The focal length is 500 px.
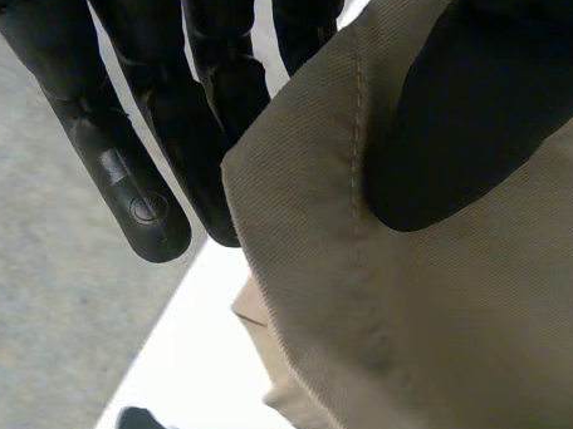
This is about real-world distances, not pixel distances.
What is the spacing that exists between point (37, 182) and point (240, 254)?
0.908ft

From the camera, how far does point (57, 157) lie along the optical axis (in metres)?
0.630

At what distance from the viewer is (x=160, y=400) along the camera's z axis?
1.709ft

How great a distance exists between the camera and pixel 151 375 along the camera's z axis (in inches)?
22.96

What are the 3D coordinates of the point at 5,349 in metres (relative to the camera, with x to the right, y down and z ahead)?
(-0.352, 0.169, 0.604)

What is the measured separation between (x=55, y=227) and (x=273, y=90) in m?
0.366

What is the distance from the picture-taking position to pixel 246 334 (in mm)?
444

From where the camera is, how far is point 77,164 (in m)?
0.640

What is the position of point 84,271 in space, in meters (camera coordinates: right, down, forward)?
(-0.266, 0.076, 0.645)

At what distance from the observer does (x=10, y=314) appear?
0.606 m

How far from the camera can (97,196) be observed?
0.652 metres

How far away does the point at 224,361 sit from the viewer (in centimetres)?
45.1

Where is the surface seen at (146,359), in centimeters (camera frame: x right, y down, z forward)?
(-18.5, 19.1, 63.7)

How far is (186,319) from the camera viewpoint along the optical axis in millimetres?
597

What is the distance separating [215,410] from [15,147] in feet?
1.370
